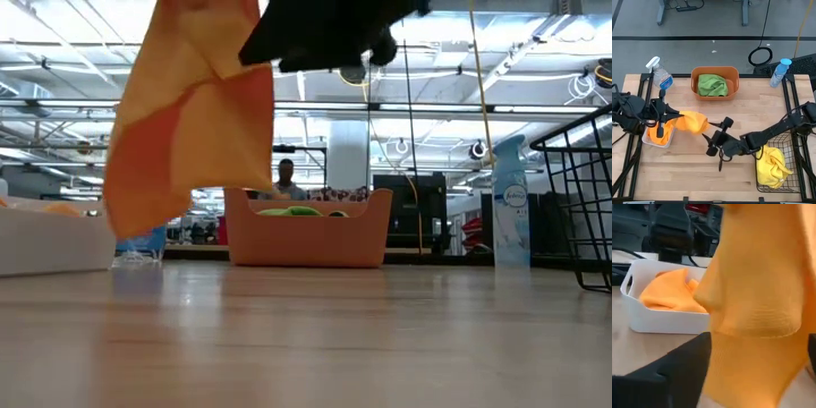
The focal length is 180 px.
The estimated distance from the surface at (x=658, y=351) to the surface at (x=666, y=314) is 63 millimetres.
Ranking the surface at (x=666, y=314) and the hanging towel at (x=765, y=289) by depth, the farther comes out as the surface at (x=666, y=314).
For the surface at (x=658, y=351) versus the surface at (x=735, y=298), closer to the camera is the surface at (x=735, y=298).
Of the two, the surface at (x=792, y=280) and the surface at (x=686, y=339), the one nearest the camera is the surface at (x=792, y=280).
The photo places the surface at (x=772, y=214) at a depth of 106 millimetres.
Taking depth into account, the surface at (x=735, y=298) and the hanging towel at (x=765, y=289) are 21 millimetres apart.
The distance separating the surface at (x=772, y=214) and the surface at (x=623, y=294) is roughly 255 millimetres.
